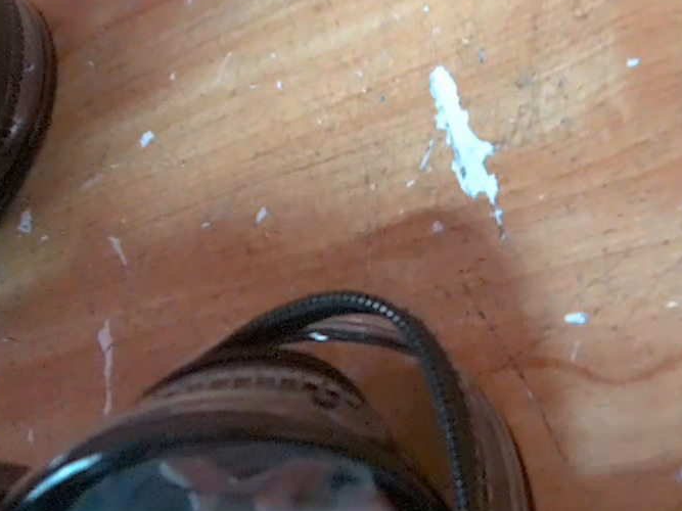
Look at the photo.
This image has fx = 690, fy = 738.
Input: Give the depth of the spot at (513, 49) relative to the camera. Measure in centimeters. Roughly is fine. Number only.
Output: 12
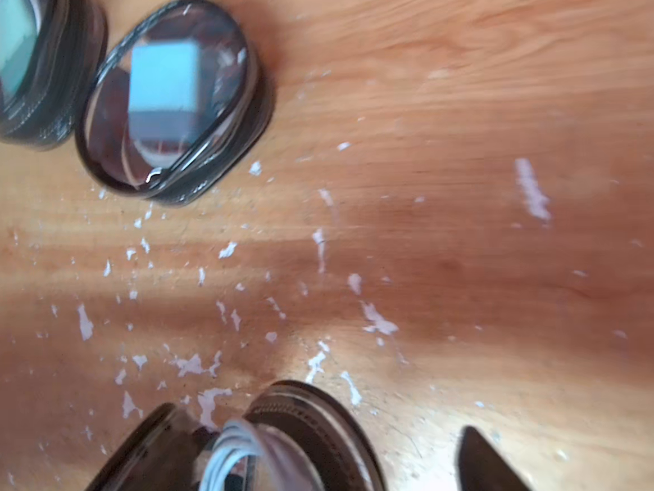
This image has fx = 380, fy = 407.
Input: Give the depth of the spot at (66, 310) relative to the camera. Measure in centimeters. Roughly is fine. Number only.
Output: 24
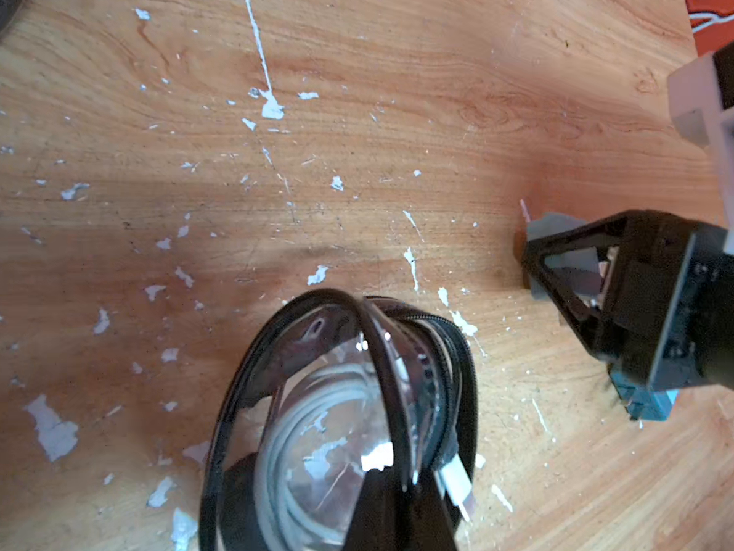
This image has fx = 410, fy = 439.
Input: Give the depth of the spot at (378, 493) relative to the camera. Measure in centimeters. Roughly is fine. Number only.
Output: 9
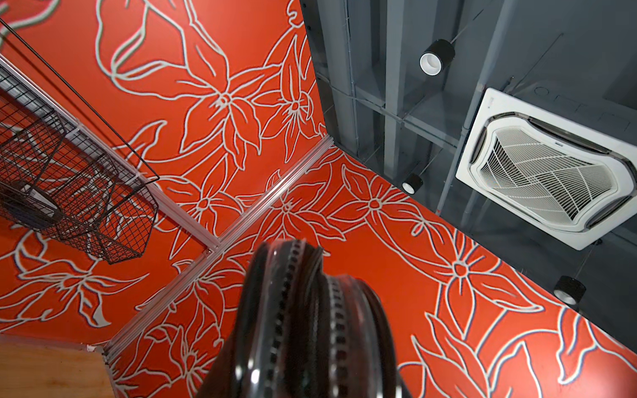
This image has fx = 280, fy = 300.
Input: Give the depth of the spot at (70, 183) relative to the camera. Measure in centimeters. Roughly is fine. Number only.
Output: 52
